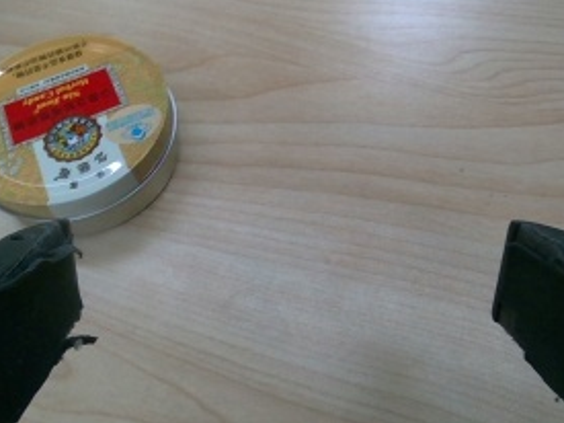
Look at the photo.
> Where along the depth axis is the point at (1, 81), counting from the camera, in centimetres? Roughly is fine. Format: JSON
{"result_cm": 14}
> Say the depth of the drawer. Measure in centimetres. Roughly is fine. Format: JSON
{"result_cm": null}
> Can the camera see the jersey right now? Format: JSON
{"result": false}
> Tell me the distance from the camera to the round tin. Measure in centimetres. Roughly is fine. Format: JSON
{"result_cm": 14}
